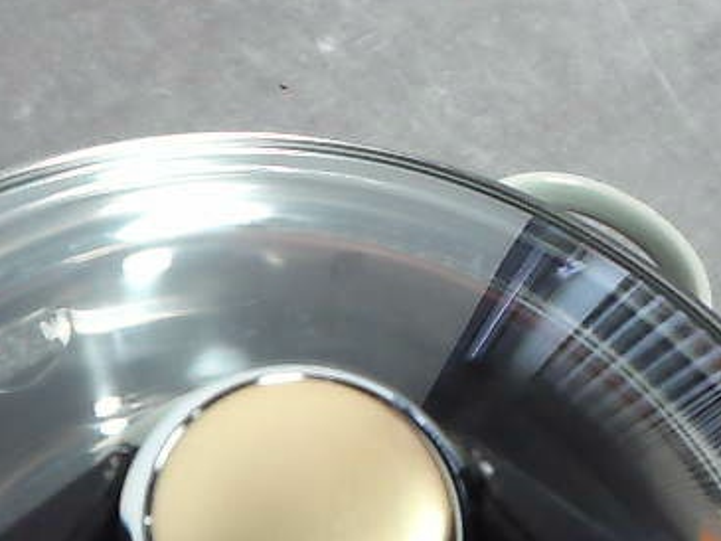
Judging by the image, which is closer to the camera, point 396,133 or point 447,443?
point 447,443

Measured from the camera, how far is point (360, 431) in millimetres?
111

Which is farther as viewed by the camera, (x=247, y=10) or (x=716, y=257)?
(x=247, y=10)

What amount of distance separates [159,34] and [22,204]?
300 mm

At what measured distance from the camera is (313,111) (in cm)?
43.3

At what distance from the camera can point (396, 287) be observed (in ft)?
0.62

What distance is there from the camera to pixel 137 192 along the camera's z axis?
0.593ft

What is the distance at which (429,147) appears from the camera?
16.90 inches

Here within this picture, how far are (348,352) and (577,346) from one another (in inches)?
1.83

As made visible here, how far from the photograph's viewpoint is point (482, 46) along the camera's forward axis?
478 millimetres

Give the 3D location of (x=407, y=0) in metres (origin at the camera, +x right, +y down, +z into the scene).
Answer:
(0.025, -0.146, 0.494)

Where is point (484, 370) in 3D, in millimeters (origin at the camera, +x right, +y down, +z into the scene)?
(25, 21, 186)

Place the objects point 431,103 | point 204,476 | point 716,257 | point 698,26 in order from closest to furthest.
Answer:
point 204,476, point 716,257, point 431,103, point 698,26

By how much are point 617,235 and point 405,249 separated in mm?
88

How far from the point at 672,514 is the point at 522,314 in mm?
46

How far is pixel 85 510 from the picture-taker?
0.344 ft

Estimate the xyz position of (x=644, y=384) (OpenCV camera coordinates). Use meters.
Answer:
(0.054, 0.022, 0.176)

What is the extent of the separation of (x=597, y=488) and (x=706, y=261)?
0.853 ft

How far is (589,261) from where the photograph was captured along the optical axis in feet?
0.60

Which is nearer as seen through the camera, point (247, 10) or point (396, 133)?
point (396, 133)

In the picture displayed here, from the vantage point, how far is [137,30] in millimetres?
451

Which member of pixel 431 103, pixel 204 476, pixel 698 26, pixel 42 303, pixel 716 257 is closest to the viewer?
pixel 204 476
